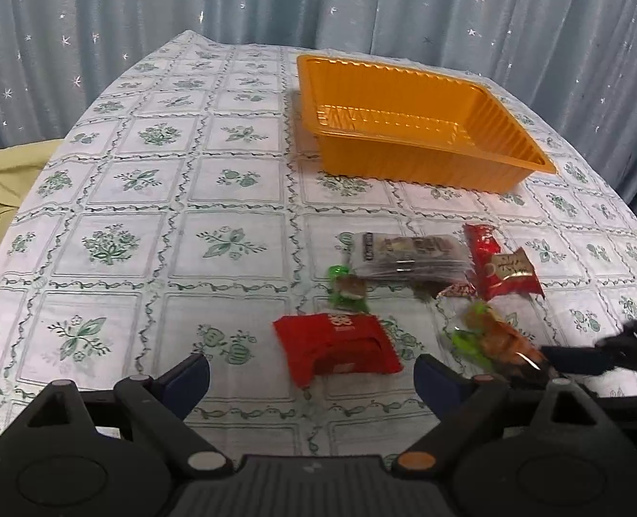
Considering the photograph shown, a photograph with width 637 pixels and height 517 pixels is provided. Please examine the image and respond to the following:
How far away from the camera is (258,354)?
0.683 feet

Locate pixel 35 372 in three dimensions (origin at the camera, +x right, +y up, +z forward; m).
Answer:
(-0.182, -0.072, 0.169)

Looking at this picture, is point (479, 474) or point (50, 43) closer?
point (479, 474)

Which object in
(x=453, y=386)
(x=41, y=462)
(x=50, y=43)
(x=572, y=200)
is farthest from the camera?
(x=50, y=43)

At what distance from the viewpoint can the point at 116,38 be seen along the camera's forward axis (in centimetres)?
63.1

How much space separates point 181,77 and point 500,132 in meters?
0.482

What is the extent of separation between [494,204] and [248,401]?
0.320 m

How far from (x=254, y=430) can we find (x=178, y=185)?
9.05 inches

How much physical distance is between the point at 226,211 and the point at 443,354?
0.664ft

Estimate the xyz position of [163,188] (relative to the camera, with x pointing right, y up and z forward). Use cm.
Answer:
(-14.2, 6.5, 30.4)

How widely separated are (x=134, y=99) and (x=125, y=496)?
0.522 metres

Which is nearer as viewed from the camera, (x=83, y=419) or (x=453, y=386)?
(x=83, y=419)

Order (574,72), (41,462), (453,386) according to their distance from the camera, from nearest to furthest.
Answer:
1. (41,462)
2. (453,386)
3. (574,72)

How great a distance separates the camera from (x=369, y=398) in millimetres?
198

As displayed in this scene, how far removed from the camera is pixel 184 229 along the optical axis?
272 mm

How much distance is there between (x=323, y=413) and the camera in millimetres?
188

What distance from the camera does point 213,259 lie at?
0.254m

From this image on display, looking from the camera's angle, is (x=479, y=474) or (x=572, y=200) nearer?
(x=479, y=474)

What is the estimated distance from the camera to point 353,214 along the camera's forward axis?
311 mm

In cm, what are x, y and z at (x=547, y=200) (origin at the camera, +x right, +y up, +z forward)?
(29.5, 7.7, 38.9)

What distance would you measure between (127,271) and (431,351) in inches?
8.72

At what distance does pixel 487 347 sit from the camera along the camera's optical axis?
0.684 feet

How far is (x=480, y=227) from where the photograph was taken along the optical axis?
1.008ft
